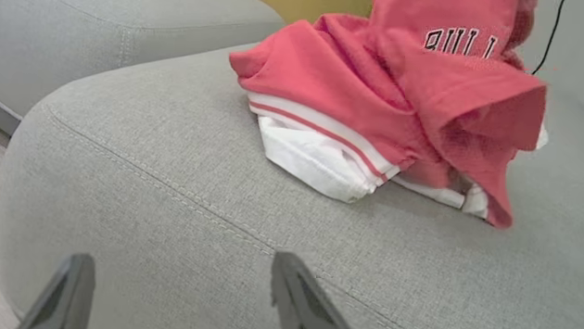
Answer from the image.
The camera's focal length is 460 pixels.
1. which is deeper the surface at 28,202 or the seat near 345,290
The surface at 28,202
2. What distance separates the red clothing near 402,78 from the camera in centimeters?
~33.3 centimeters
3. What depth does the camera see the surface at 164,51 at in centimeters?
~70.6 centimeters
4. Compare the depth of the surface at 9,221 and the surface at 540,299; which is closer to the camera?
The surface at 540,299
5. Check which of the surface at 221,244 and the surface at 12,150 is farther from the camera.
The surface at 12,150
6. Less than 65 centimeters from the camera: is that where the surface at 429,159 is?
Yes
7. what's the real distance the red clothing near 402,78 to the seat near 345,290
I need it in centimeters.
~14.8 centimeters
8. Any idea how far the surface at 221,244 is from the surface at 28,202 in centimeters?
~19.4 centimeters
